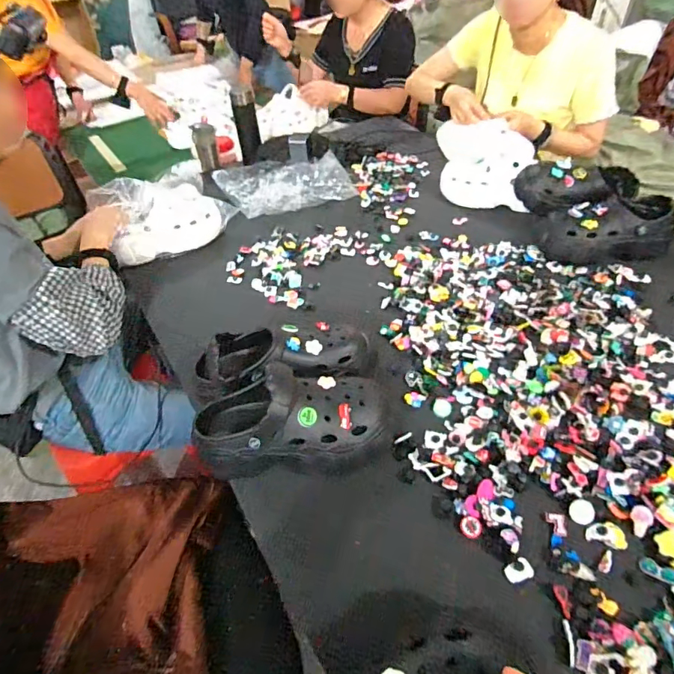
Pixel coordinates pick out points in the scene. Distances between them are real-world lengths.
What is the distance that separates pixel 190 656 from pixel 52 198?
1.757m

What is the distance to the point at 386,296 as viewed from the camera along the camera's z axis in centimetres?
86.5

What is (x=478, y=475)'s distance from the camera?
0.591 meters

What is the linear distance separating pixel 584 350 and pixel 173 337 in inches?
27.72

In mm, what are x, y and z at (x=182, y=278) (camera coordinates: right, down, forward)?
(-330, -124, 969)

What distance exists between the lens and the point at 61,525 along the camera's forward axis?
37.10 inches

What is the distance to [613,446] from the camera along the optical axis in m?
0.604

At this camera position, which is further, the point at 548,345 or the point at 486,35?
the point at 486,35

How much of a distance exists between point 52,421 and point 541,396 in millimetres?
915

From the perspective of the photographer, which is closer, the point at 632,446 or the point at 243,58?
the point at 632,446

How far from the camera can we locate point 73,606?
818mm

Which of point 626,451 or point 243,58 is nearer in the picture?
point 626,451

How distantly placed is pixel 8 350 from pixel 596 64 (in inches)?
55.65

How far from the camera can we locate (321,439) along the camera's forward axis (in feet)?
1.947

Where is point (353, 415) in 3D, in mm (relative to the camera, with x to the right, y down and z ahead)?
(21, 104, 601)

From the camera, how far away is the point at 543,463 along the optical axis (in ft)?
1.959

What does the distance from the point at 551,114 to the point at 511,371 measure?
842 mm

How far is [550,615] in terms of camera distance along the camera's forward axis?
0.481m

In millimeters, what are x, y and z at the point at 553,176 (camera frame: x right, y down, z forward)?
(432, -321, 907)

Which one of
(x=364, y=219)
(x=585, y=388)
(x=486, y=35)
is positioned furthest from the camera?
(x=486, y=35)

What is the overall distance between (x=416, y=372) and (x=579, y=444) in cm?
24.6

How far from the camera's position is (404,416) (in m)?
0.670

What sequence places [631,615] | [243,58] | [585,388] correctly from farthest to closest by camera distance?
[243,58], [585,388], [631,615]
